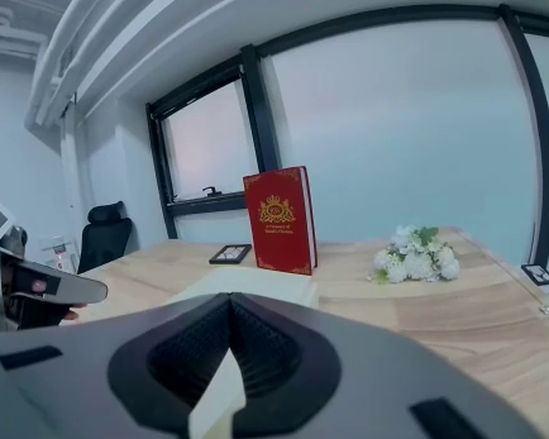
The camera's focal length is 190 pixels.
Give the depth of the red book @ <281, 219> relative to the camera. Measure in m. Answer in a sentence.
The camera depth at the red book @ <281, 219> is 0.490 metres.
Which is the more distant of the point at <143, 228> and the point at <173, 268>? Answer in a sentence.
In this photo, of the point at <143, 228> and the point at <173, 268>, the more distant one is the point at <143, 228>.
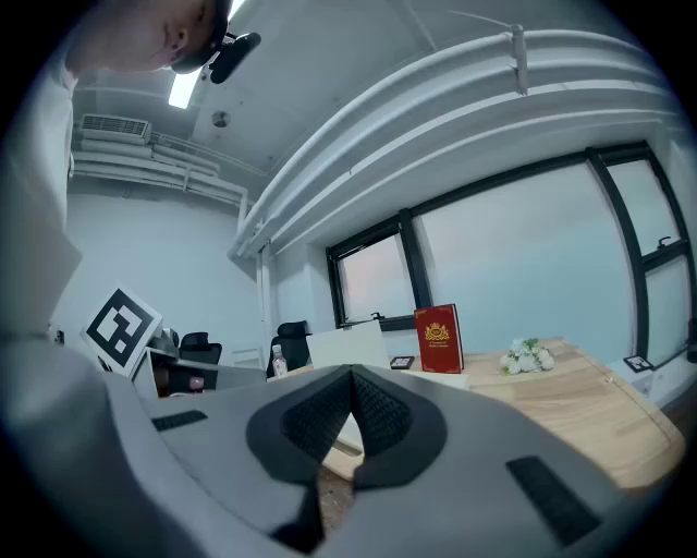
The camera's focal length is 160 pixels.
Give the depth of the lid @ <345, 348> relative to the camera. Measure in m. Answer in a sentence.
The camera depth at the lid @ <345, 348> is 0.511 metres.
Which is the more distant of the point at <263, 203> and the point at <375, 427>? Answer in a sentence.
In this photo, of the point at <263, 203> and the point at <375, 427>, the more distant one is the point at <263, 203>.
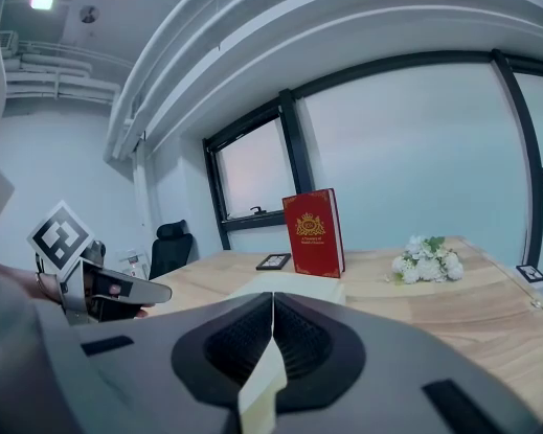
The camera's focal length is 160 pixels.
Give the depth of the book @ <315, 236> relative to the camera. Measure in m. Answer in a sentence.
The camera depth at the book @ <315, 236> is 0.471 metres.
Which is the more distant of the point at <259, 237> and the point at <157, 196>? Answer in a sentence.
In this photo, of the point at <259, 237> and the point at <157, 196>, the more distant one is the point at <157, 196>.
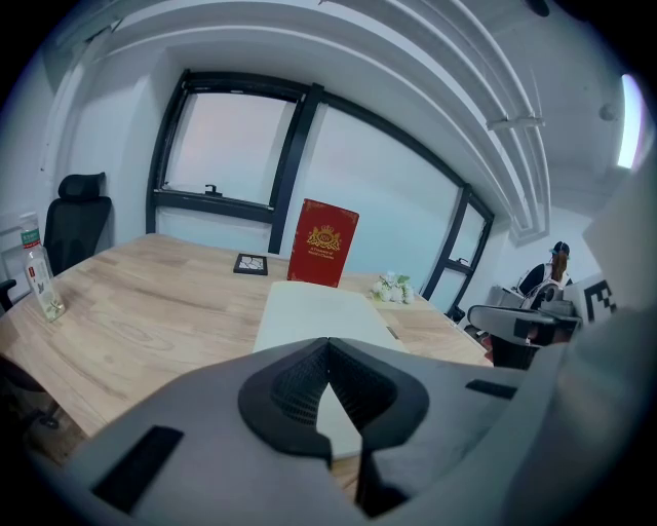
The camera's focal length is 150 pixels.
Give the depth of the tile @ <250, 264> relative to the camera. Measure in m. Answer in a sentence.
The camera depth at the tile @ <250, 264> is 0.524 metres.
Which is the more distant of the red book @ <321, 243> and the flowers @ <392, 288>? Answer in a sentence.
In this photo, of the red book @ <321, 243> and the flowers @ <392, 288>, the more distant one is the flowers.
